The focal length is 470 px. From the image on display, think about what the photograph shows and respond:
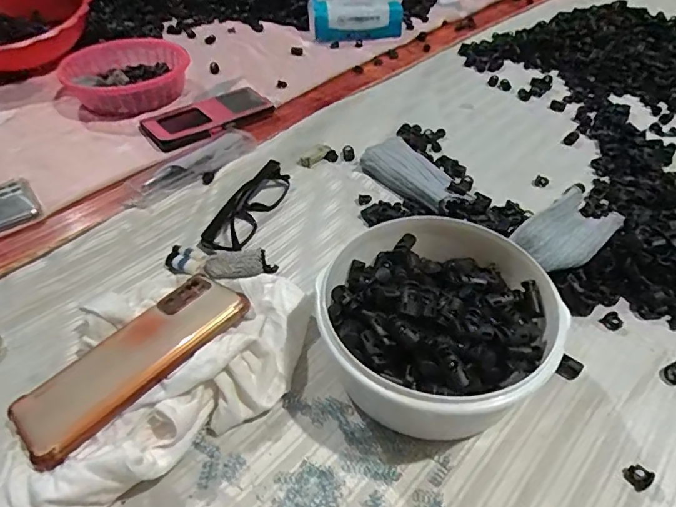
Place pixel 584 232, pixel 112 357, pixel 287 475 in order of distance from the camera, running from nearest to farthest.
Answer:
pixel 287 475
pixel 112 357
pixel 584 232

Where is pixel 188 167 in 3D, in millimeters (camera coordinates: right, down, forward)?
(-167, -96, 521)

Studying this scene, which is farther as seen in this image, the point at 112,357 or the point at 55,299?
the point at 55,299

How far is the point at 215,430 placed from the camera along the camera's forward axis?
0.326 meters

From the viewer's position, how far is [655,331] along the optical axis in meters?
0.384

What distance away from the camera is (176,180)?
1.676ft

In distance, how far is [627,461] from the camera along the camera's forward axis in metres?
0.310

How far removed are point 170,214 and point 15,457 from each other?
0.253 m

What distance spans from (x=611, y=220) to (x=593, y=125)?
0.261 meters

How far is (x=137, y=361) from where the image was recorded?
1.076ft

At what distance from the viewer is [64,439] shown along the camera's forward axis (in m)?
0.285

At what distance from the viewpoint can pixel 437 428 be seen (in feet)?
1.054

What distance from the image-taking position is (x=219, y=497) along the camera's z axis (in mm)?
298

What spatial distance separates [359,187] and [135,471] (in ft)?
1.155

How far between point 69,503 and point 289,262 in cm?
24.6

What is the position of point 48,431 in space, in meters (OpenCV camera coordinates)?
(-0.182, 0.112, 0.294)

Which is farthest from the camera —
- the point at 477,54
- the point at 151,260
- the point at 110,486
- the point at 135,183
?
the point at 477,54

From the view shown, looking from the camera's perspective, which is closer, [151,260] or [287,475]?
[287,475]

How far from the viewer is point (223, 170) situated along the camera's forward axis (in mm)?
535

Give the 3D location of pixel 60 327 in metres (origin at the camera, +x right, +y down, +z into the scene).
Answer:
(-0.238, 0.063, 0.401)

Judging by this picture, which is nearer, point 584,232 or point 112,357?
point 112,357

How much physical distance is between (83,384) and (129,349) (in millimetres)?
37

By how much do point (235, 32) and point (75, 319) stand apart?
768 millimetres
